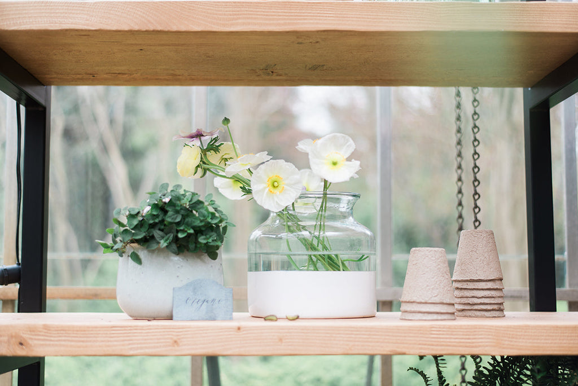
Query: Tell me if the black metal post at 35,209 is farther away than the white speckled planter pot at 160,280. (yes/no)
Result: yes
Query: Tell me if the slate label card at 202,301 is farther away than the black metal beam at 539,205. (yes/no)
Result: no
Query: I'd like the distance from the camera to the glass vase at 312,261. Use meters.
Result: roughly 1.282 meters
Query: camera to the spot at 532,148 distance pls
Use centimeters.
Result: roughly 147.0 centimeters
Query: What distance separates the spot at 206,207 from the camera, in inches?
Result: roughly 49.2 inches
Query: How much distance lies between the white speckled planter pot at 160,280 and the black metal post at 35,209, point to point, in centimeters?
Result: roughly 31.3 centimeters
